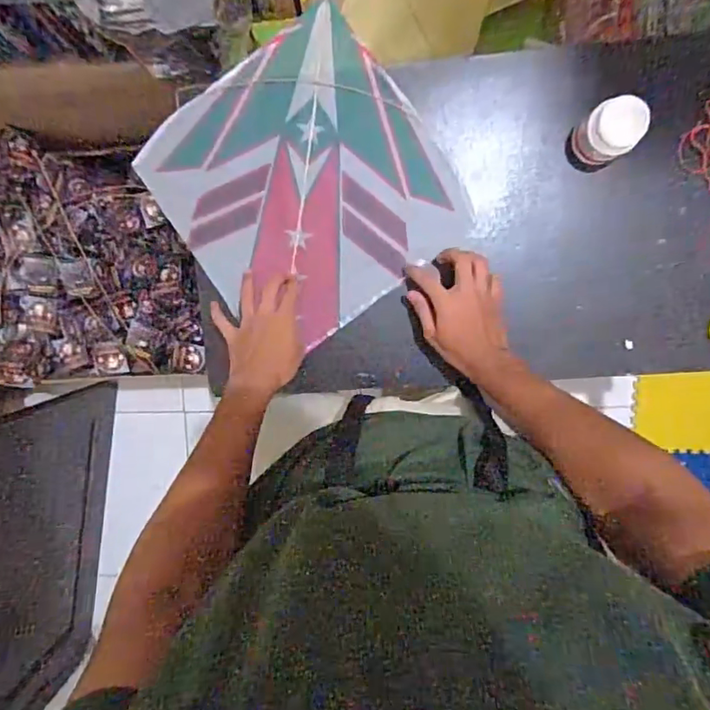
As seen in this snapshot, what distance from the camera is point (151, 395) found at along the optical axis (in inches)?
59.93

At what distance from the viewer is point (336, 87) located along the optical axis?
0.662 metres

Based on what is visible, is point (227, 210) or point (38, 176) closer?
point (227, 210)

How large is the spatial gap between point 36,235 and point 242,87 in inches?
21.62

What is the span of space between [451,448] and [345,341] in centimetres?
27.5

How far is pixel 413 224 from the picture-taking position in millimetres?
686

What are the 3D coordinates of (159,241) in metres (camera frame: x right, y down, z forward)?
(-0.364, -0.211, 0.987)

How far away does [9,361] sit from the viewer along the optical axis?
1.035 meters

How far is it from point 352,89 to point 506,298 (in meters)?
0.321

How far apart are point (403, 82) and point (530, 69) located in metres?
0.161

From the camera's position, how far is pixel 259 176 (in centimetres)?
69.2

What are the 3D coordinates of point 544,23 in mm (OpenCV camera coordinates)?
(413, -729, 1204)

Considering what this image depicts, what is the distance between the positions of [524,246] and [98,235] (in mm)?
760

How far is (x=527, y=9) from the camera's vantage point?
120.4 centimetres

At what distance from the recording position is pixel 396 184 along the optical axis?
681mm

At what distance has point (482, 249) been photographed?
0.686m

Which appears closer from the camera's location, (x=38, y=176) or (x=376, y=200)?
(x=376, y=200)

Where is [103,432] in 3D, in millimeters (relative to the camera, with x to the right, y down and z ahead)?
(-703, 214, 1473)

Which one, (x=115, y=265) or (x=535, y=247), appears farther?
(x=115, y=265)

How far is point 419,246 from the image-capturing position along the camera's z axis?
0.690 m

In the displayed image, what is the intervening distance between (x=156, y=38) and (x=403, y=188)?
34.4 centimetres
